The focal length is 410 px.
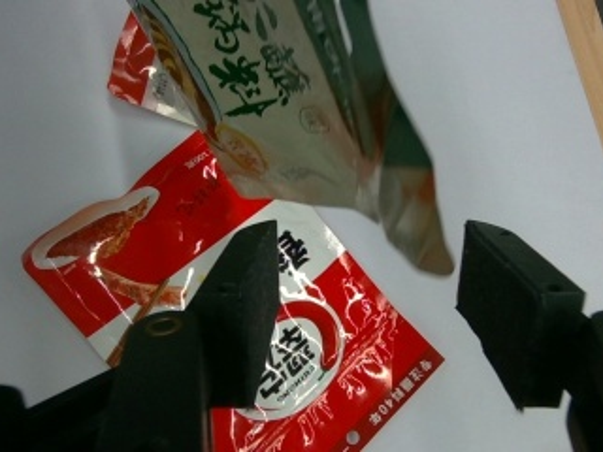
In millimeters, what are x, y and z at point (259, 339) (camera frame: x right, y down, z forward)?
(-8, 23, 83)

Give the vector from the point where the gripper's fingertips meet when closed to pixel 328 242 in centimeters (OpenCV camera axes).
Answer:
(0.1, 0.5, 17.2)

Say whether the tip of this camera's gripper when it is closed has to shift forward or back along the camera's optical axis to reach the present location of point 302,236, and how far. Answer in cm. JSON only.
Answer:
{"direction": "forward", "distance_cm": 16.4}

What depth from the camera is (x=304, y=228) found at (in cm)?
27.7

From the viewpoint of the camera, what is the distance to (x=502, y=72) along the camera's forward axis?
35.4 centimetres

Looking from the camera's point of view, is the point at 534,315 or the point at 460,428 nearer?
the point at 534,315

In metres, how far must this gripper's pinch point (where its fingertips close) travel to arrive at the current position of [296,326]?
0.169

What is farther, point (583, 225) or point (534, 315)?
point (583, 225)

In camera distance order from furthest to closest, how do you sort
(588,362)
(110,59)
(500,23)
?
(500,23) > (110,59) > (588,362)

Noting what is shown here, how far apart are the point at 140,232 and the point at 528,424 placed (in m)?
0.307

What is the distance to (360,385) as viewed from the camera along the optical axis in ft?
0.871

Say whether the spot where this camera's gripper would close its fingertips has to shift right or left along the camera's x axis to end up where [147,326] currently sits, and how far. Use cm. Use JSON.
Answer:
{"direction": "left", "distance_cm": 4.3}

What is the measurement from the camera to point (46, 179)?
0.837ft

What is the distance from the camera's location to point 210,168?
261mm

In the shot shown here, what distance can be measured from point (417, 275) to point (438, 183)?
0.263ft

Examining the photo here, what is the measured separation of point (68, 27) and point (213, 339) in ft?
0.936

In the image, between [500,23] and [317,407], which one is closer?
[317,407]

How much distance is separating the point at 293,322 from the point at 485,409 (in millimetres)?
160

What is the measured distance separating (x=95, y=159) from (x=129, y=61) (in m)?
0.065

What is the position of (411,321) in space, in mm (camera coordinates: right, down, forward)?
(80, 69, 290)

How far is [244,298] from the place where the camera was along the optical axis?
74mm

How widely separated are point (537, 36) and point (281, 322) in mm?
359

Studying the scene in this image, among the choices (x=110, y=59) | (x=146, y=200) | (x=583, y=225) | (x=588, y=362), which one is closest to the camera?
(x=588, y=362)

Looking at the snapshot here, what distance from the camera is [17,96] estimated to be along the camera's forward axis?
0.261 metres

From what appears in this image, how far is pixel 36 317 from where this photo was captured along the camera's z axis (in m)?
0.240

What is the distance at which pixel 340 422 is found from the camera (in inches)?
10.14

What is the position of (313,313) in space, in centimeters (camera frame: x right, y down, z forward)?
(0.9, 5.8, 27.2)
